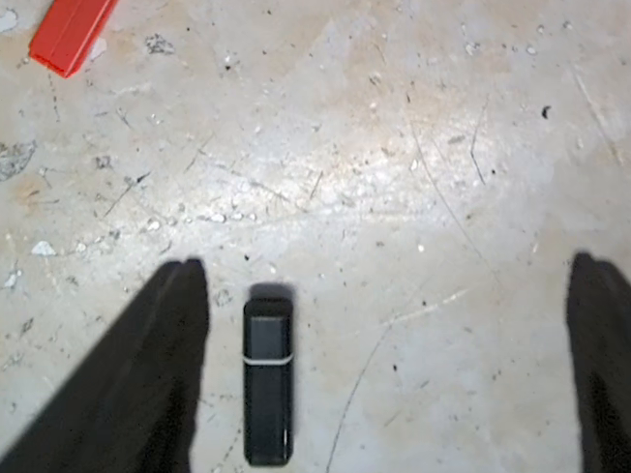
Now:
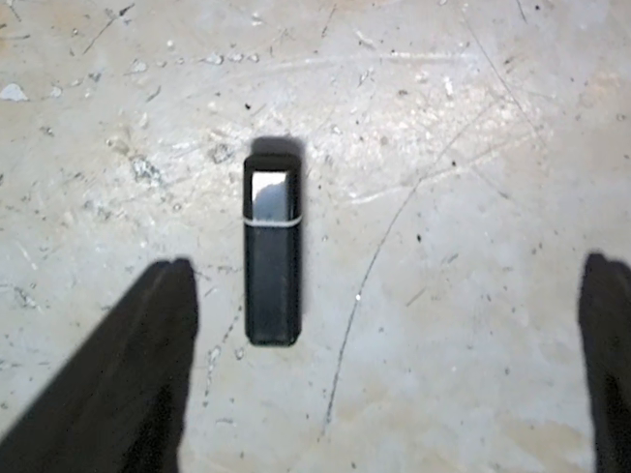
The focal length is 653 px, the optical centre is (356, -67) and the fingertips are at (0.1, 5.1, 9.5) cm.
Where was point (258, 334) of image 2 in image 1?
[255, 456]
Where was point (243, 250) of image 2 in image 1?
[242, 382]
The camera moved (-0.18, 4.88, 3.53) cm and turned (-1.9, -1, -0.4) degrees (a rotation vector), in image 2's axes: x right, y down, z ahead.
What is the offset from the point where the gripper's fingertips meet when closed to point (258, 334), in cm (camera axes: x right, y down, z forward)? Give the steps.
Match in image 1: (255, 456)
Lens distortion: small, but non-square pixels can throw off triangulation
Depth by eye ≈ 19.8 cm
Right of the camera ≈ -3.0 cm
Down from the camera ≈ 11.4 cm
Offset = (right, down, depth) - fingertips = (-3.0, 11.4, 19.8) - (0.1, 5.1, 9.5) = (-3.1, 6.3, 10.3) cm
Is that point where the fingertips would close? no
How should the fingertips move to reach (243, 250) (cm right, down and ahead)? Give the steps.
Match in image 1: (242, 382)
Lens distortion: small, but non-square pixels can throw off triangulation
Depth by eye ≈ 19.5 cm
Right of the camera ≈ -3.4 cm
Down from the camera ≈ 8.8 cm
Offset = (right, down, depth) - fingertips = (-3.4, 8.8, 19.5) - (0.1, 5.1, 9.5) = (-3.5, 3.7, 10.0) cm
Is that point where the fingertips would close? no
